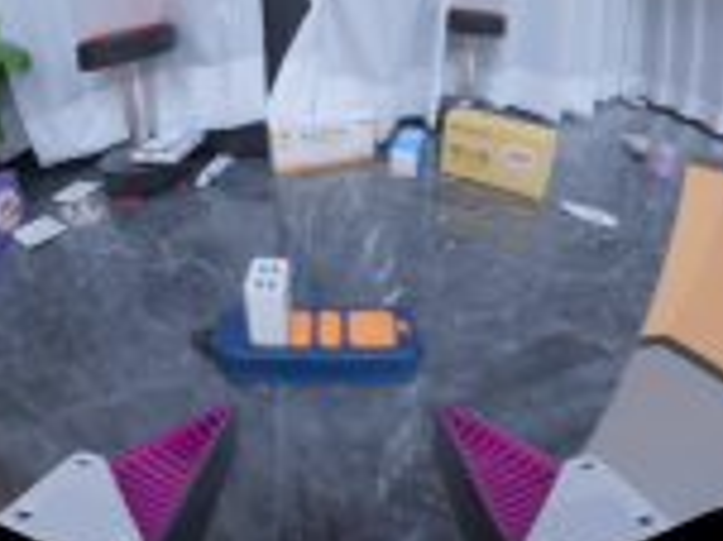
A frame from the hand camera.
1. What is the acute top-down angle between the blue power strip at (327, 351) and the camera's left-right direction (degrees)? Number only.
2
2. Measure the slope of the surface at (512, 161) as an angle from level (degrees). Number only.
88
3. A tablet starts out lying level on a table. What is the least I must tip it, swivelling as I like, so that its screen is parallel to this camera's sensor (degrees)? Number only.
53
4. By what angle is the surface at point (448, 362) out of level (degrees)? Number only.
0
